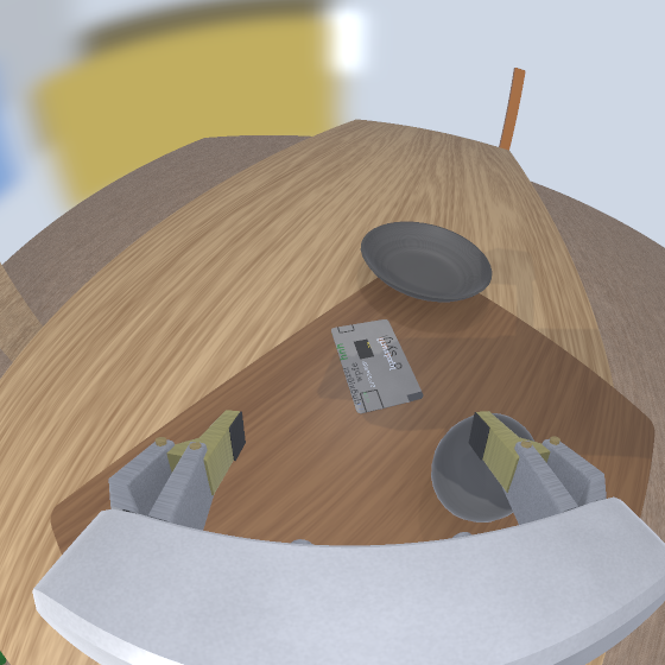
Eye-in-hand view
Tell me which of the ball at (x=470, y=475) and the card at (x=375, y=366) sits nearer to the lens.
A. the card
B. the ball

B.

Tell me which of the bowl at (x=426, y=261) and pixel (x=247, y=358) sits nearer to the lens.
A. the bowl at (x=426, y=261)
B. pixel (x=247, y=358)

B.

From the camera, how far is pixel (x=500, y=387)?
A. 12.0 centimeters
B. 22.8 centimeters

B.

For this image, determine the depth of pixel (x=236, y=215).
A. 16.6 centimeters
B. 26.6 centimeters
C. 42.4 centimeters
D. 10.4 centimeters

C.

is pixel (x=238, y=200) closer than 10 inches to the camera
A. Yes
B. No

B.

